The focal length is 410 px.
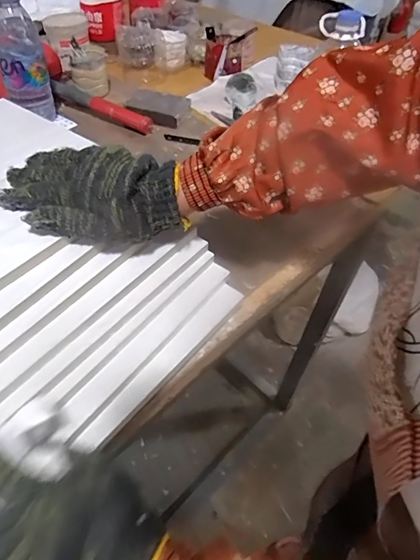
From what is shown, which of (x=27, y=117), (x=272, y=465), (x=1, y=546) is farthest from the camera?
(x=272, y=465)

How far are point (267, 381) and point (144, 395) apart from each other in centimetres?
97.8

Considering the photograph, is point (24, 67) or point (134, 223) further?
point (24, 67)

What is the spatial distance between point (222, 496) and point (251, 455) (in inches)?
5.05

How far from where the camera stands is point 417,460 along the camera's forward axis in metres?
0.199

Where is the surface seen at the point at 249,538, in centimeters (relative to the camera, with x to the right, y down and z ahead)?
(8.6, 60.3, 102.7)

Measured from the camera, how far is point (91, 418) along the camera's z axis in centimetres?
31.8

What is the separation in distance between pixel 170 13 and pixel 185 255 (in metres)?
0.710

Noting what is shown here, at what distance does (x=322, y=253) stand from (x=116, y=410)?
11.81 inches

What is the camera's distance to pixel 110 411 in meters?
0.328

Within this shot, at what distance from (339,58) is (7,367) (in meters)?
0.334

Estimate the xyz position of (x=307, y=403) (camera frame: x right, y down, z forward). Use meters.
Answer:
(0.272, 0.349, 1.235)

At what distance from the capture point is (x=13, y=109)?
469mm

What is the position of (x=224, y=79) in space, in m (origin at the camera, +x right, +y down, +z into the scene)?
(0.027, -0.383, 0.748)

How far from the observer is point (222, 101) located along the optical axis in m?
0.724

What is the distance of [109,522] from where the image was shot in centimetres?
26.0

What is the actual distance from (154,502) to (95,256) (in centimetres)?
90.3

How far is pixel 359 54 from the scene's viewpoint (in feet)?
0.937

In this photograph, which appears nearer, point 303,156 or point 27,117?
point 303,156

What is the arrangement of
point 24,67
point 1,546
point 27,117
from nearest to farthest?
point 1,546
point 27,117
point 24,67

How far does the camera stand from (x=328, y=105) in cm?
30.4

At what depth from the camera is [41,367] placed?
0.301 meters

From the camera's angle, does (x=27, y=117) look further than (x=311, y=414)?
No
